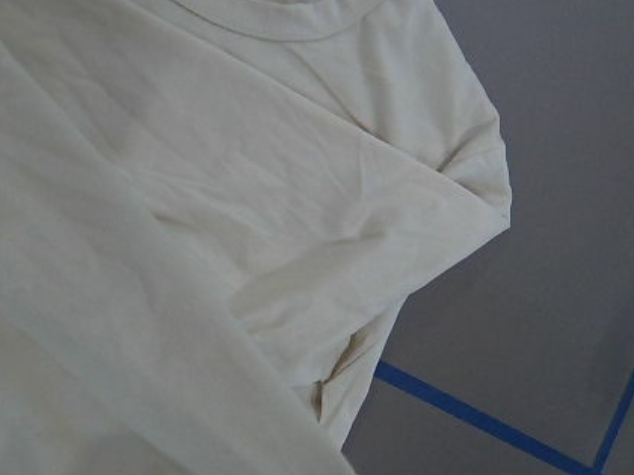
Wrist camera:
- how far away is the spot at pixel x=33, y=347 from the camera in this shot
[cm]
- The camera is 22.3 cm from the spot at pixel x=33, y=347.
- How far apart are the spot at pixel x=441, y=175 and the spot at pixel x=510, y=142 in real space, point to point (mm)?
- Looks like 64 mm.
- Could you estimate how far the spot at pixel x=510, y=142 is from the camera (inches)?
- The depth is 16.6 in.
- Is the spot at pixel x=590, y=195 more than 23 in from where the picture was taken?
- no
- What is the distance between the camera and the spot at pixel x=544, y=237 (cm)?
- Looks like 43.6 cm.
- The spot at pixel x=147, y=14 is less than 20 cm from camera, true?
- no
